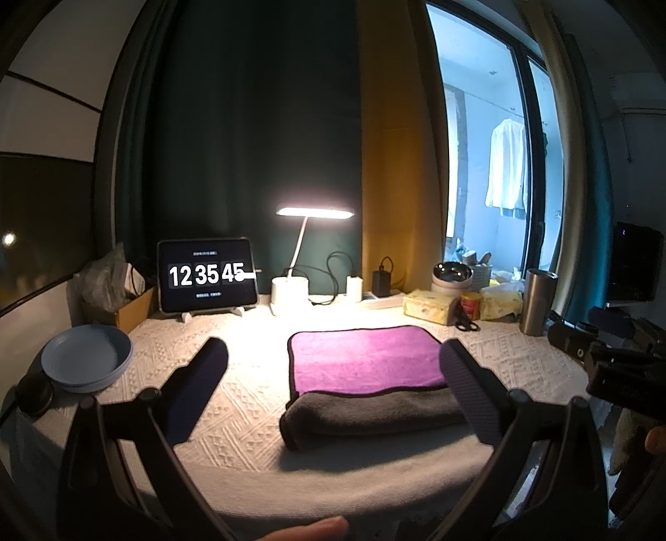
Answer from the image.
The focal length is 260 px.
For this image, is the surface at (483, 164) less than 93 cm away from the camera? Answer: No
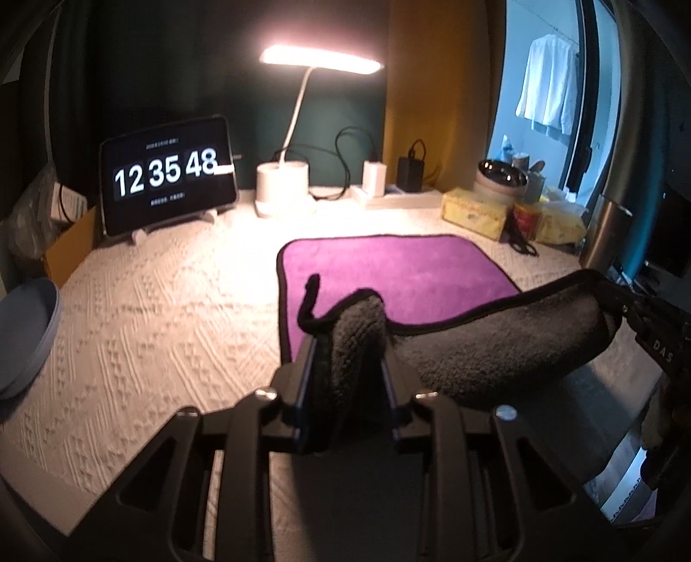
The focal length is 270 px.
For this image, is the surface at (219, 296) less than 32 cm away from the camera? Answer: Yes
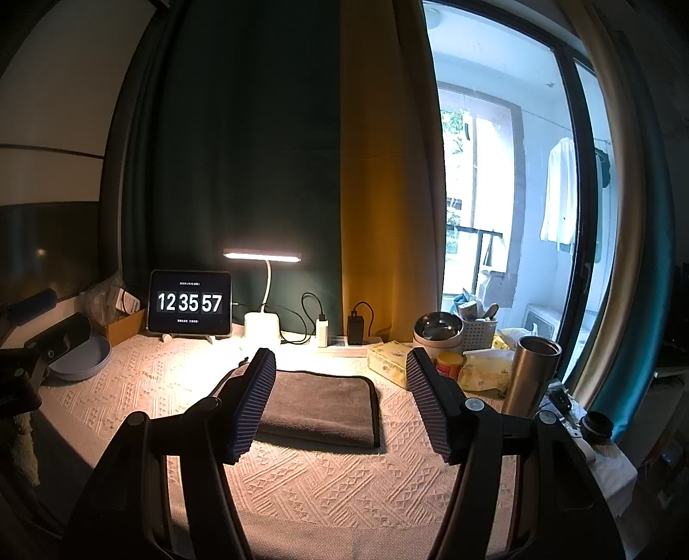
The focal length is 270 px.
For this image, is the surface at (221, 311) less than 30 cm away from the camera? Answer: No
